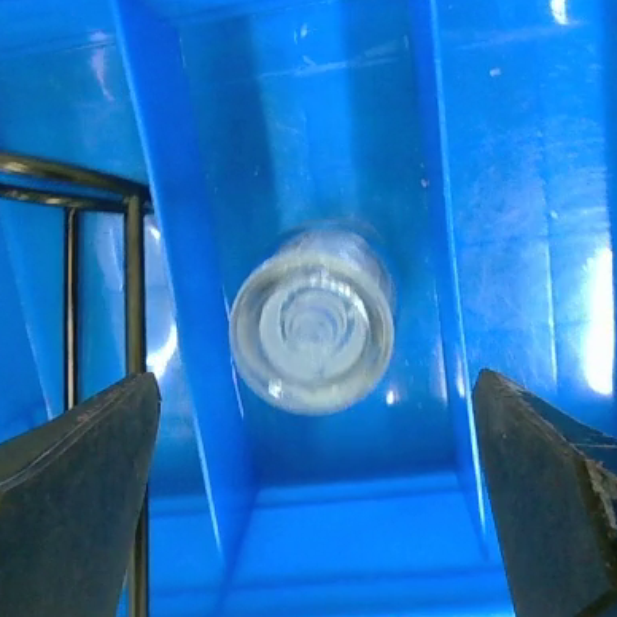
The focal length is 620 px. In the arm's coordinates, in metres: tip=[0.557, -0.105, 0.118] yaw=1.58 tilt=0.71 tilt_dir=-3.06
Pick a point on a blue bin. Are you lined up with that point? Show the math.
Blue bin: at (560, 116)
Spot straight below the gripper: (312, 389)
Offset right in the image ≈ 0.079 m
Offset up in the image ≈ 0.073 m
Image right, in the arm's axes = (cos(yaw), sin(yaw)) = (cos(1.58), sin(1.58)) = (-0.009, 1.000)
Image up, in the arm's axes = (-sin(yaw), cos(yaw)) = (-1.000, -0.009)
Move = offset right * image right + offset up * image up = 0.079 * (-0.009, 1.000) + 0.073 * (-1.000, -0.009) = (-0.074, 0.078) m
Target = tip + move = (0.557, -0.105) + (-0.074, 0.078) = (0.483, -0.027) m
Distance to move = sqrt((-0.074)^2 + 0.078^2) = 0.108 m
Lined up (within 0.02 m)? 0.108 >= 0.02, so no
